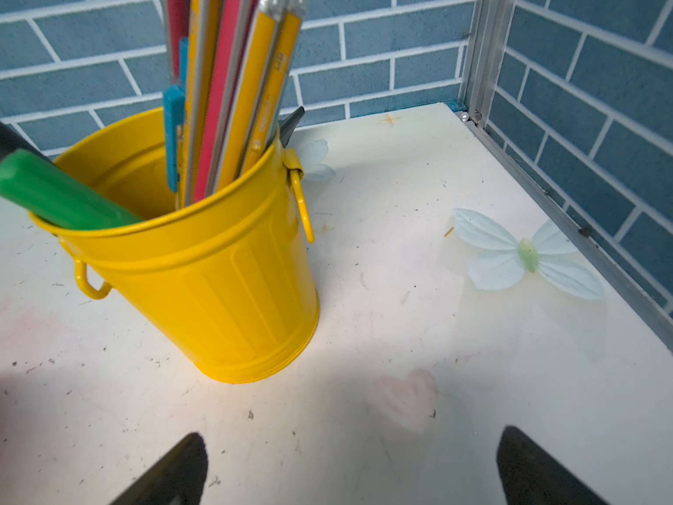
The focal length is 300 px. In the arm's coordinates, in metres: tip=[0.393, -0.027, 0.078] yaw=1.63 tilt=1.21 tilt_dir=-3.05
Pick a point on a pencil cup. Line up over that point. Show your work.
Pencil cup: pixel (209, 267)
Spot straight below the gripper: (357, 484)
Gap right in the picture ≈ -0.051 m
Gap up in the picture ≈ 0.051 m
Picture right, in the arm's axes = (cos(yaw), sin(yaw)) = (cos(1.63), sin(1.63)) = (-0.059, 0.998)
Picture up, in the arm's axes = (-sin(yaw), cos(yaw)) = (-0.998, -0.059)
Move = gap right × picture right + gap up × picture up = -0.051 × (-0.059, 0.998) + 0.051 × (-0.998, -0.059) = (-0.048, -0.054) m
Target = tip + move = (0.393, -0.027) + (-0.048, -0.054) = (0.345, -0.081) m
Length of the move = √((-0.048)² + (-0.054)²) = 0.072 m
Lined up before moving (within 0.02 m)? 0.072 ≥ 0.02, so no
